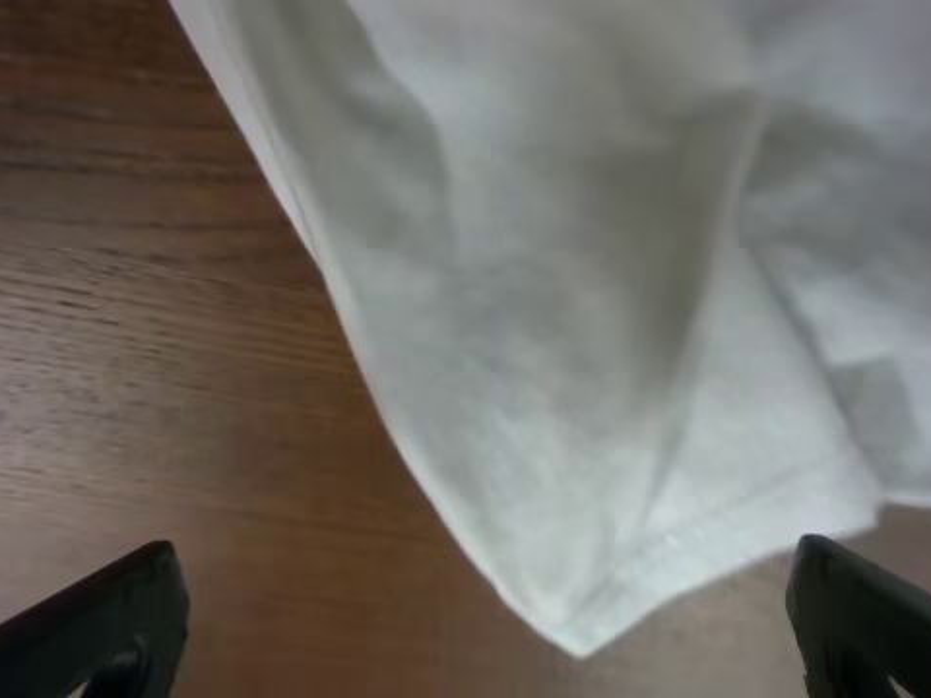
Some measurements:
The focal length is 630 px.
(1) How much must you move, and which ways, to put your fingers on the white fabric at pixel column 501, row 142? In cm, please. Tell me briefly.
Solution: Should be 0.2cm right, 5.5cm up and 5.3cm forward.
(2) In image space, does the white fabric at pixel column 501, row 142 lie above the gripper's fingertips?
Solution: Yes.
